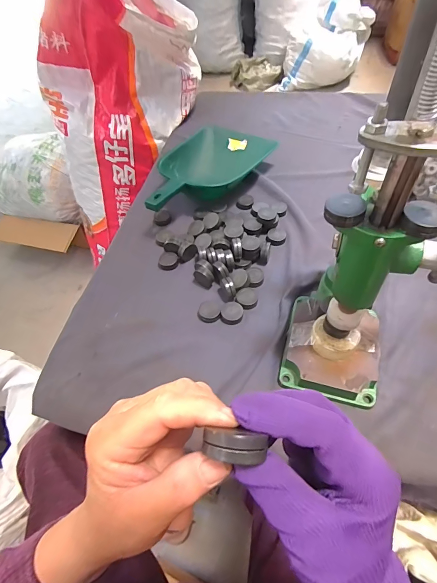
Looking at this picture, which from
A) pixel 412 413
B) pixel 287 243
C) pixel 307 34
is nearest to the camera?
pixel 412 413

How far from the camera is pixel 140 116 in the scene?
83.5cm

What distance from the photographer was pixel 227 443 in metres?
0.16

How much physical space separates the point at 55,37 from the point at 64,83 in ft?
0.28

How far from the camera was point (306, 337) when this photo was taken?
0.42 m

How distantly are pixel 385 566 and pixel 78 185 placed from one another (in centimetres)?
105.4

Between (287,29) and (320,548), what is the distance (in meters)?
2.81

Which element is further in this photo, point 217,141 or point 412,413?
point 217,141

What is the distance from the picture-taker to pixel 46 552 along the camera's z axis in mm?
218

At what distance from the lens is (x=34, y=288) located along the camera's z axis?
1293mm

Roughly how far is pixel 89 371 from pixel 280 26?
2.65 meters

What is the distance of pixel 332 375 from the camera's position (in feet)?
1.31

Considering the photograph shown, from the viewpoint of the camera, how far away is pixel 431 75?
0.613 ft

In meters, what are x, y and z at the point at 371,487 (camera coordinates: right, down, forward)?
(0.075, 0.096, 0.162)

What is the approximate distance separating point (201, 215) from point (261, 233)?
12.2 centimetres

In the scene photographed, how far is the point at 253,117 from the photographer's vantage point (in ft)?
2.96

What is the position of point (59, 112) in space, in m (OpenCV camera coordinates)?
(-0.402, -0.453, 0.836)

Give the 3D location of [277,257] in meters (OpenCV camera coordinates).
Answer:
(0.103, -0.059, 0.574)

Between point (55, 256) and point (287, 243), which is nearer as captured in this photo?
point (287, 243)

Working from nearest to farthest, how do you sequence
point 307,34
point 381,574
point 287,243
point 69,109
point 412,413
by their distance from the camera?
point 381,574, point 412,413, point 287,243, point 69,109, point 307,34

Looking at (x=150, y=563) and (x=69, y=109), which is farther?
(x=69, y=109)

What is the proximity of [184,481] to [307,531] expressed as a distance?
64 mm

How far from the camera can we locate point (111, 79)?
77.0 centimetres
